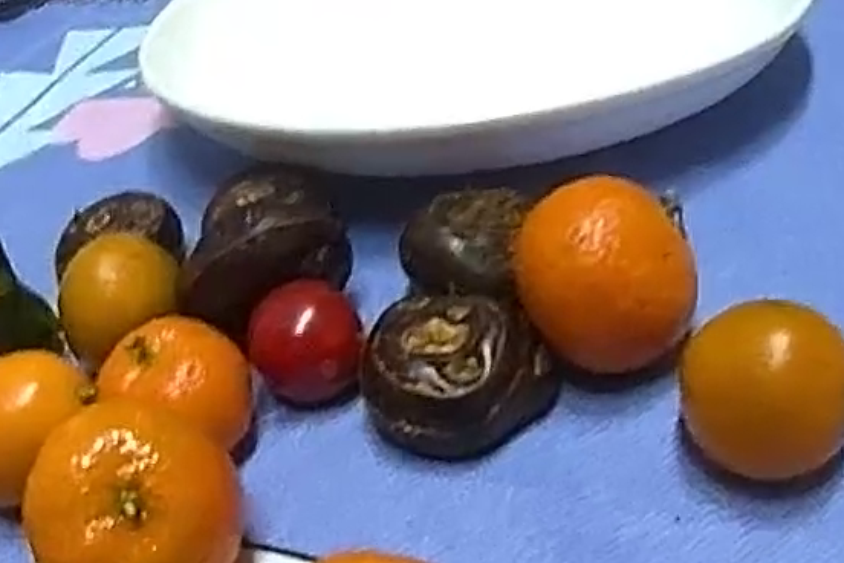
Is the breadth of the small red tomato smaller than 40 mm?
[A] No
[B] Yes
=> B
Need to know the nearer one: the small red tomato or the white oval ceramic plate.
[A] the small red tomato
[B] the white oval ceramic plate
=> A
What's the z-distance of the larger orange mandarin located at (129, 499) from the camera?
[A] 302 mm
[B] 90 mm
[C] 165 mm
[D] 555 mm
=> C
